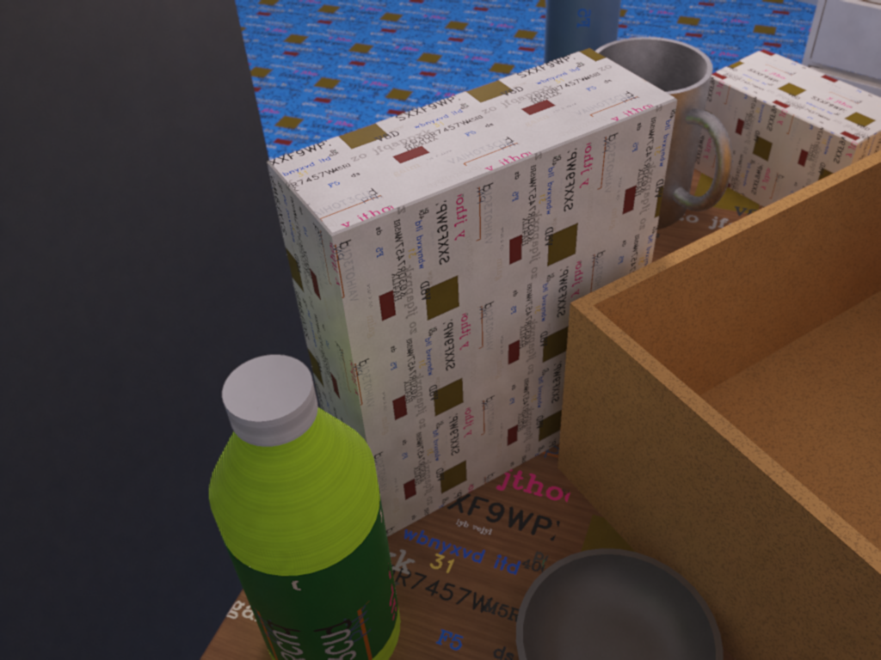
The camera is separated from point x=455, y=36 by 265.1cm.
The camera is separated from the bottle seen at x=304, y=519 by 30.0cm.
The camera is separated from the box seen at x=468, y=264 by 35.0cm.
The camera is separated from point x=776, y=151 by 59.0cm.
The camera is separated from point x=679, y=245 by 59.5cm.
The camera is separated from point x=317, y=510 by 30.1cm.
Along the camera's viewing axis, point x=697, y=304 is 43.0cm out.
As far as I can tell, point x=559, y=340 is 41.7cm from the camera.
